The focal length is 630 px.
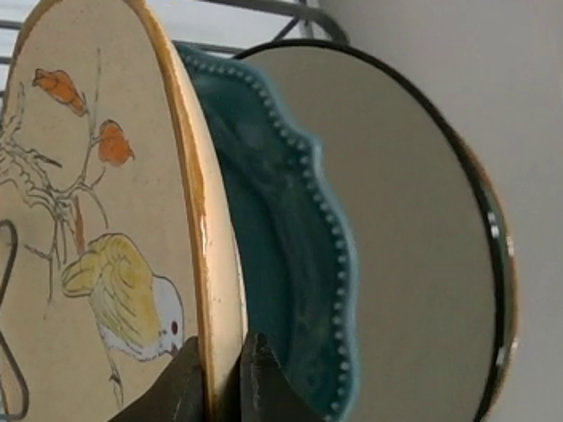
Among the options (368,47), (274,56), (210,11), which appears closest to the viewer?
(274,56)

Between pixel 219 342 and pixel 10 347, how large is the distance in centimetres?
16.4

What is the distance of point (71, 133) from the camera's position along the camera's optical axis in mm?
200

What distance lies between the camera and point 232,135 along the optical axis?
0.230m

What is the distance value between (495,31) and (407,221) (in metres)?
0.235

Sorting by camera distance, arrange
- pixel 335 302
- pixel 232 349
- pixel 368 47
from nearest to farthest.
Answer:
pixel 232 349, pixel 335 302, pixel 368 47

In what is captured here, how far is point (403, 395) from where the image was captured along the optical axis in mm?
215

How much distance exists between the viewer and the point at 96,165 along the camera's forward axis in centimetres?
18.9

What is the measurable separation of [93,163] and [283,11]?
0.539 ft

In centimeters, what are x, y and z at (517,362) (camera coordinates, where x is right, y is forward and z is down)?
(15.4, 41.2, 9.9)

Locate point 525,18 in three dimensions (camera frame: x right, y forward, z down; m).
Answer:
(0.142, 0.386, -0.112)

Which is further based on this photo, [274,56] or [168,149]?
[274,56]

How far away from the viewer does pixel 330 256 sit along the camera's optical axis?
199 millimetres

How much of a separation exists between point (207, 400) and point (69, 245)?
0.116 metres

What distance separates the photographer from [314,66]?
0.846ft

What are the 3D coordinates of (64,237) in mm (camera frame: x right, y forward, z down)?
(-73, 210, 9)

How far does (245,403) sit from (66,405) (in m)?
0.139

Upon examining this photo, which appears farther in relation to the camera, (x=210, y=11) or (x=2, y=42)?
(x=210, y=11)

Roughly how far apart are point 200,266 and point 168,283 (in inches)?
1.27

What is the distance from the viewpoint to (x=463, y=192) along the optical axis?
213mm

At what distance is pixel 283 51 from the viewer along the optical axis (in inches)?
10.64

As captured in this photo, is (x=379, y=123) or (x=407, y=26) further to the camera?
(x=407, y=26)

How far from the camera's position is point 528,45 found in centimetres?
38.6
